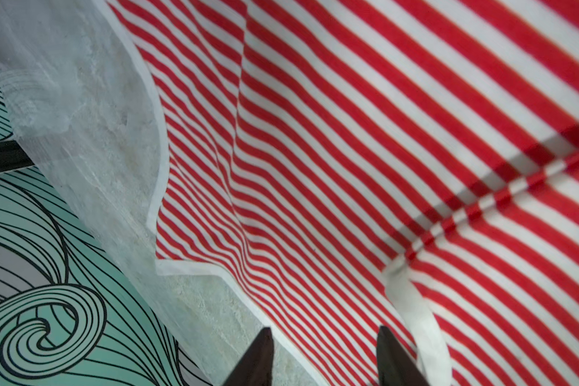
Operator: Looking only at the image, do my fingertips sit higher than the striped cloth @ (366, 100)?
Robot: No.
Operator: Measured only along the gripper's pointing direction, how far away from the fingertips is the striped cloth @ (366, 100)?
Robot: 4.3 centimetres.
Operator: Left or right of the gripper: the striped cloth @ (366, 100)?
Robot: Right.
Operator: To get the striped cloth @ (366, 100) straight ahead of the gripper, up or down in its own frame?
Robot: Up.
